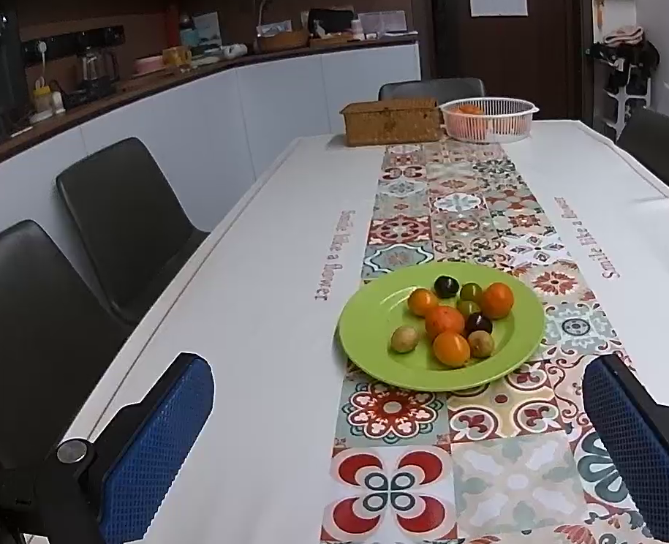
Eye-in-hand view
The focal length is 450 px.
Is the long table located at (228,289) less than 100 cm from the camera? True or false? True.
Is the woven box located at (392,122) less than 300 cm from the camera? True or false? True.
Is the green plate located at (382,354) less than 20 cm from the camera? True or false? False.
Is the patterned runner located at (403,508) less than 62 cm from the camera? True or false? True.
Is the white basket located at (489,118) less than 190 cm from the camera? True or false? True.
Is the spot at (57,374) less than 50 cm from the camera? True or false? False.
